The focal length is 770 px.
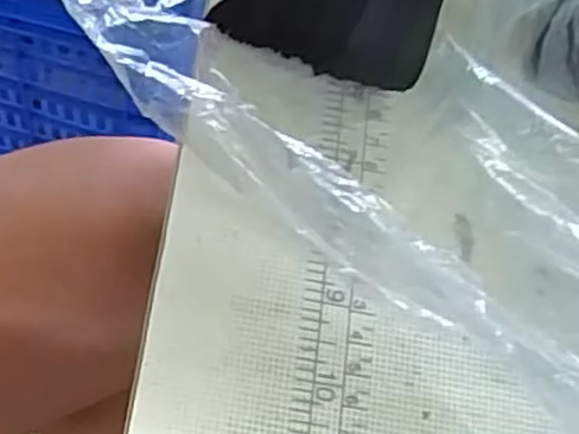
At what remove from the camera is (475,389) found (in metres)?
0.242

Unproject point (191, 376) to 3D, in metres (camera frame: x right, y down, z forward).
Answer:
(-0.029, 0.047, 0.225)

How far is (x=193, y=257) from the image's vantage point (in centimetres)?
24.0

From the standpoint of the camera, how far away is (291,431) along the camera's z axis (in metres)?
0.226

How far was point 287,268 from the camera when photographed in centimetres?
24.4

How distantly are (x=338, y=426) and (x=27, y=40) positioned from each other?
1.871ft

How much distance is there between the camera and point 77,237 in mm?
362

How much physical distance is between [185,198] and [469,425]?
11.1cm

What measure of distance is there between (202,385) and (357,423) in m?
0.048

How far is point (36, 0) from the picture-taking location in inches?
25.19

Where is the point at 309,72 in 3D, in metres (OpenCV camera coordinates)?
(0.006, -0.049, 0.270)

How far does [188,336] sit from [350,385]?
0.168 ft

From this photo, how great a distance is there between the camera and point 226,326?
0.765ft

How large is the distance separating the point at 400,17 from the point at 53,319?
20.7 cm

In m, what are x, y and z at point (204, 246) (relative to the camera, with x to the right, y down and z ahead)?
(-0.027, 0.009, 0.242)

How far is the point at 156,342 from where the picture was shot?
0.226 meters

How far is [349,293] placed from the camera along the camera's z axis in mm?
245

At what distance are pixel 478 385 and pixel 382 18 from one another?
11.6cm
